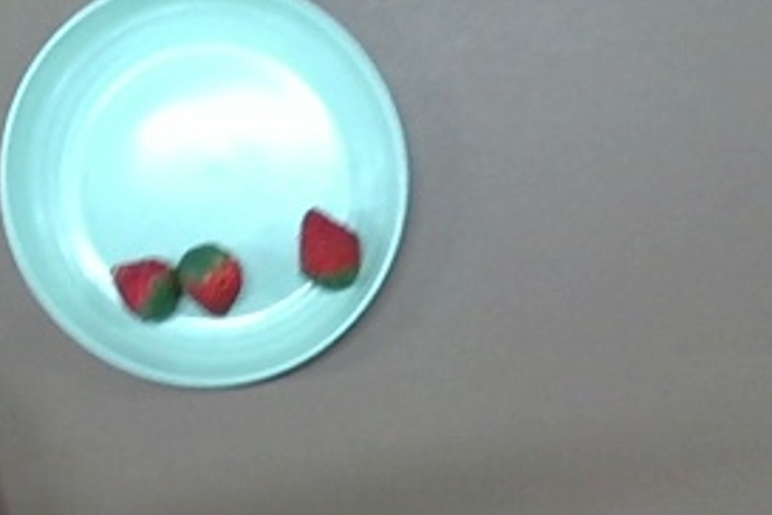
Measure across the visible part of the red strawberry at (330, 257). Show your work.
Physical span ≈ 3.4 cm
Edges: (330, 216), (330, 287)
Apparent span = 287 − 216 = 71 px
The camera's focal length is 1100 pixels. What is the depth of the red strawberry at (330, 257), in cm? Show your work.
Distance = focal length × physical span / apparent span = 1100 × 3.4 / 71 = 52.7 cm
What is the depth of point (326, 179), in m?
0.547
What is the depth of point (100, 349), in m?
0.548
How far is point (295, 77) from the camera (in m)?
0.538
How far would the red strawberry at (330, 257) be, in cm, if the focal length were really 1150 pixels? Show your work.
Distance = focal length × physical span / apparent span = 1150 × 3.4 / 71 = 55.1 cm
